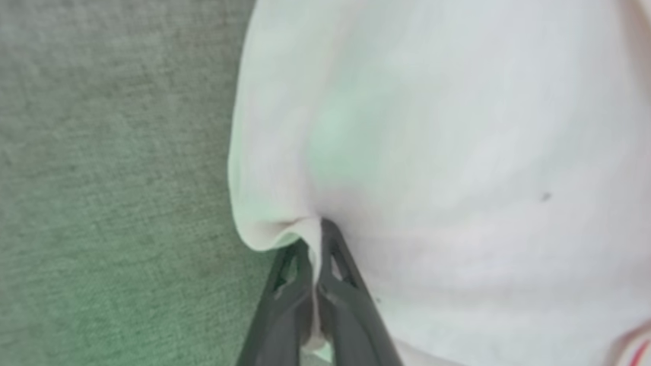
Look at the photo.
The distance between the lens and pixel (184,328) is 4 inches.
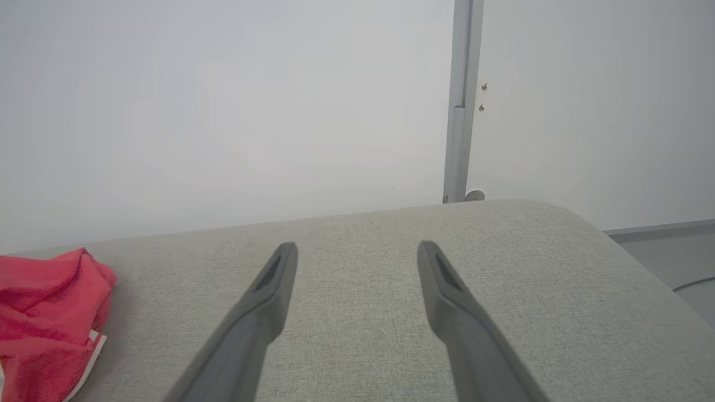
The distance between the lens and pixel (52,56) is 17 inches.
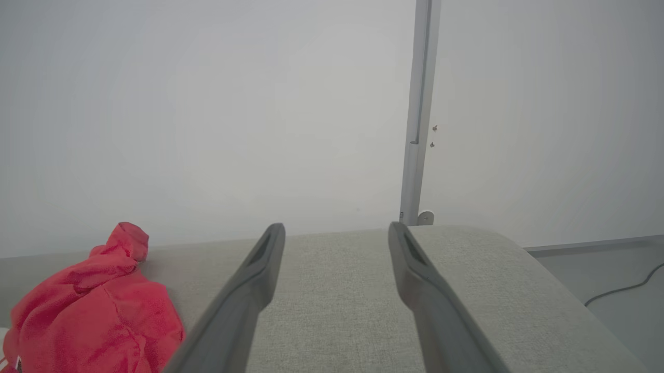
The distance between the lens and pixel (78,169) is 20 inches.
